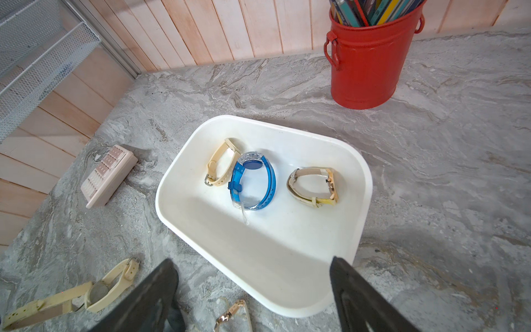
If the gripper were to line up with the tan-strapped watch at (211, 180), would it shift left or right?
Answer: left
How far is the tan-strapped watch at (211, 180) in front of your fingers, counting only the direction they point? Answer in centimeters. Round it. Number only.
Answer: 20
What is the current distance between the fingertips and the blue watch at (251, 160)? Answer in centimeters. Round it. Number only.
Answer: 18
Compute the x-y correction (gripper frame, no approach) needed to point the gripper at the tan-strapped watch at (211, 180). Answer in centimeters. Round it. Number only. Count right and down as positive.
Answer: (-7, 7)
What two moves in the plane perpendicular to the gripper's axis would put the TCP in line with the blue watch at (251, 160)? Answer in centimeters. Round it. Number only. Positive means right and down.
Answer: (-1, 3)
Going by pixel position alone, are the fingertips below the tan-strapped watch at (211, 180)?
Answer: yes
